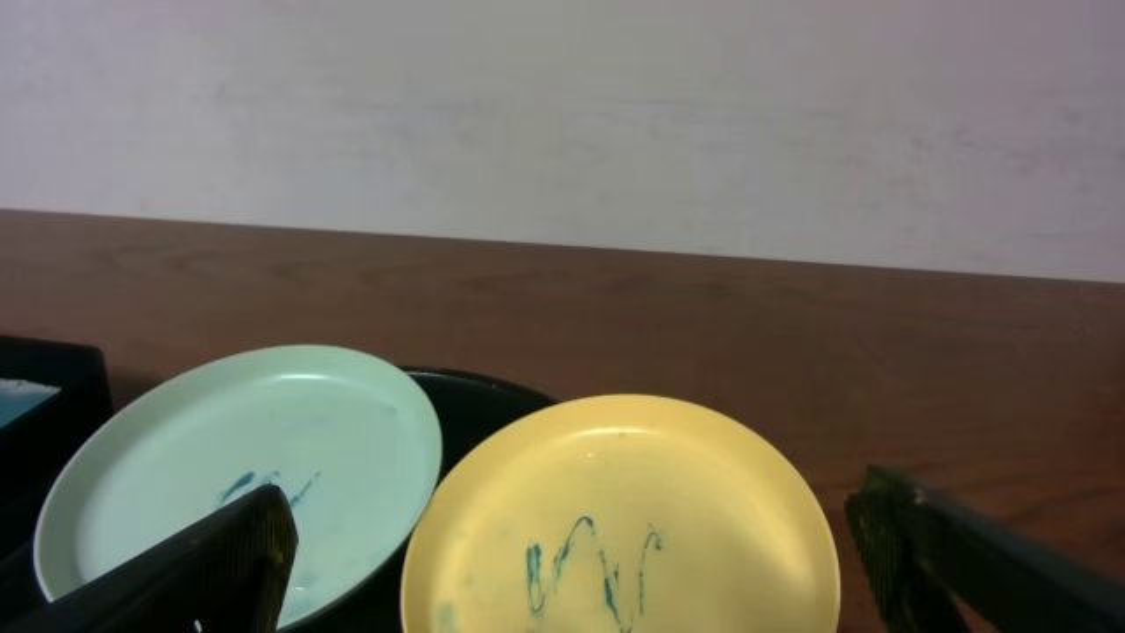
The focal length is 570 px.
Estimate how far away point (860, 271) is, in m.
0.570
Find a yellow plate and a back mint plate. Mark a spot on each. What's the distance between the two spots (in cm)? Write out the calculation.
Yellow plate: at (614, 510), depth ~ 29.1 cm
Back mint plate: at (246, 459), depth ~ 31.4 cm
Offset across the image ~ 20.2 cm
Depth offset = 31.4 - 29.1 = 2.3 cm
Total distance = sqrt(offset across the image**2 + depth offset**2) = sqrt(20.2**2 + 2.3**2) = 20.3 cm
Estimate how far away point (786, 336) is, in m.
0.461
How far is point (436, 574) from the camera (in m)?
0.264
